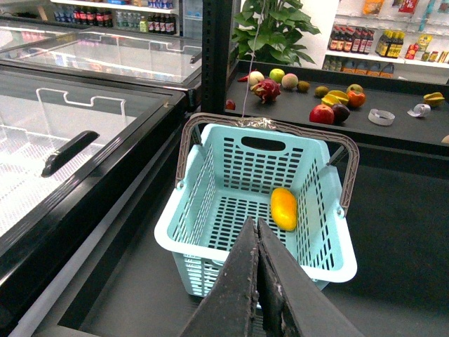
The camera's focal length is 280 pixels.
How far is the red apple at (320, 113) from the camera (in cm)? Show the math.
Physical span ≈ 9.2 cm
Edge pixels: (310, 112), (333, 115)
Apparent span = sqrt((333 - 310)^2 + (115 - 112)^2) = 23 px
Depth = focal length * physical span / apparent span = 280 * 9.2 / 23 = 112.0 cm
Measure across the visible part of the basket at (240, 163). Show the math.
Physical span ≈ 28.9 cm
Edge pixels: (167, 204), (347, 207)
Apparent span = sqrt((347 - 167)^2 + (207 - 204)^2) = 180 px
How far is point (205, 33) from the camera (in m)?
0.838
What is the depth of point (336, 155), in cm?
51.7
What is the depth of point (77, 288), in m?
0.438
